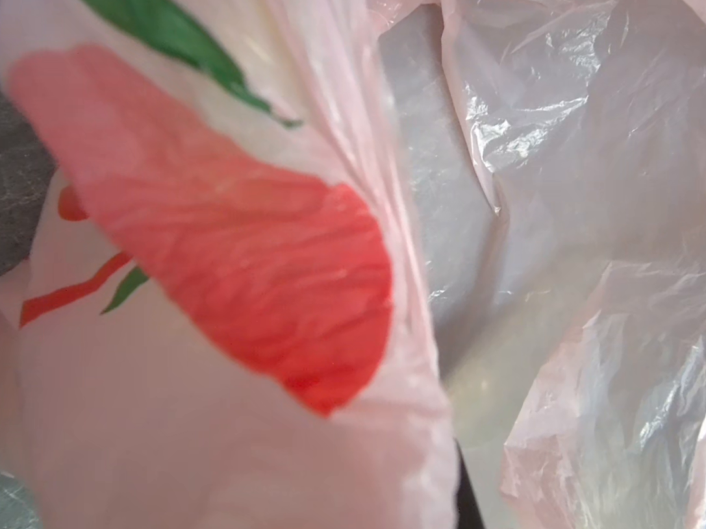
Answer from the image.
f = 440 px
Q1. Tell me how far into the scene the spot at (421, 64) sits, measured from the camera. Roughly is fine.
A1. It's 28 cm away.

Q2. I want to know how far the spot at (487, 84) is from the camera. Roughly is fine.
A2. Looks like 26 cm.

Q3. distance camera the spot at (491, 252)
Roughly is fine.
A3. 28 cm from the camera.

